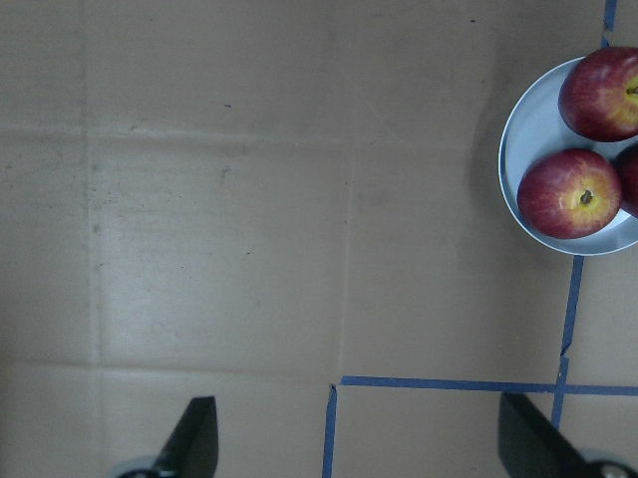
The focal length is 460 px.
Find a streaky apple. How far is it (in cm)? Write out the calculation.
Location: (568, 196)
Edge pixels: (569, 149), (569, 238)
Size in pixels = 238 - 149 = 89 px
Actual size ~ 7.6 cm
Distance = focal length * actual size / size in pixels = 460 * 7.6 / 89 = 39.3 cm
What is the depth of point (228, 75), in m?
0.429
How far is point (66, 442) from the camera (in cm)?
48.3
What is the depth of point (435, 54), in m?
0.429
